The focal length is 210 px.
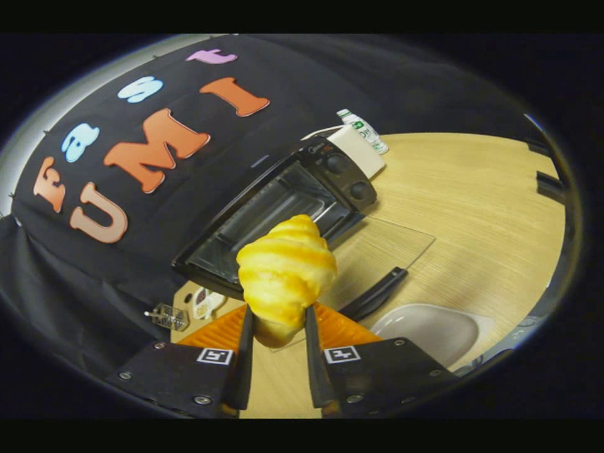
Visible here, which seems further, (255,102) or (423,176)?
(255,102)

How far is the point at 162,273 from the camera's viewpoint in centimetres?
79.4

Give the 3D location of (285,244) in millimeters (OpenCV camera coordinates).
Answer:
(-10, 13, 134)

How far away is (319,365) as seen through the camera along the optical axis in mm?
63

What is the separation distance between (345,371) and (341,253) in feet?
1.056

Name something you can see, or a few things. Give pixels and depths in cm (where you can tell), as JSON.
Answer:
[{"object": "croissant", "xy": [285, 277], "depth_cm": 12.3}, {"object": "open toaster oven", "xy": [280, 214]}, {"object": "table", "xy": [469, 189]}]

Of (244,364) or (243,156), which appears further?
(243,156)

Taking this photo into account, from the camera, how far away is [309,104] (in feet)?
2.554

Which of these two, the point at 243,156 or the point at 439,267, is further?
the point at 243,156

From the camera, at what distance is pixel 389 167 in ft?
1.588

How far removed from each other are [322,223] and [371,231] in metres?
0.092

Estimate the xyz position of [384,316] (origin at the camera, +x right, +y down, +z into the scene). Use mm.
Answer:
(106, 126, 219)

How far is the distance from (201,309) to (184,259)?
337 millimetres

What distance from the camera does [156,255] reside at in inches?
29.72

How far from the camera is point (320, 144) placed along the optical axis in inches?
11.94

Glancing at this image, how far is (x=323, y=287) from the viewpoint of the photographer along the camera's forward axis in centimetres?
13.5

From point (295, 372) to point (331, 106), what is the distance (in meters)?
1.085

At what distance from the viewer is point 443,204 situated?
28.4 cm
